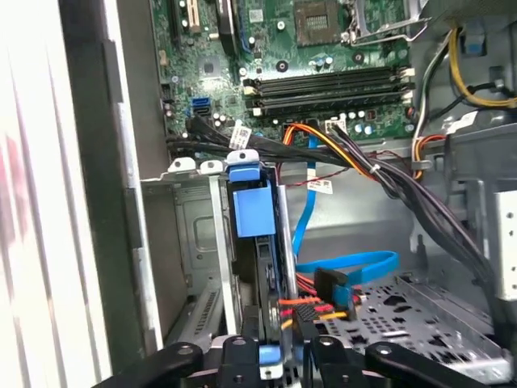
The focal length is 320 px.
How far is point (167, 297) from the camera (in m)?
0.257
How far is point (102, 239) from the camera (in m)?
0.163
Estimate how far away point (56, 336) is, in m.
0.169
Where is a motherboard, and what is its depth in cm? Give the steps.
Location: (264, 65)
Endpoints: (159, 70), (412, 70)
Apparent span = 412 - 159 = 253 px
Physical span ≈ 23.9 cm
Depth = focal length · physical span / apparent span = 320 · 23.9 / 253 = 30.2 cm
